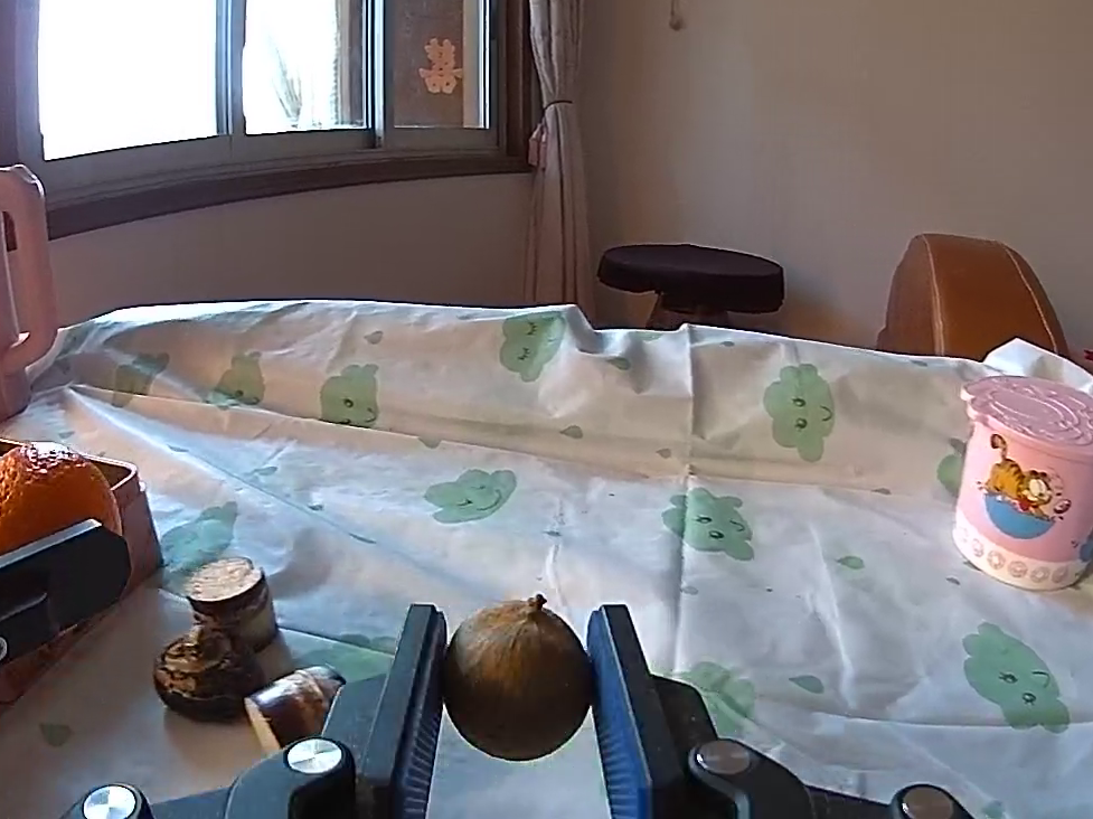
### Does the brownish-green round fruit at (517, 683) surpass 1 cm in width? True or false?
True

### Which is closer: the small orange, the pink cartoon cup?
The small orange

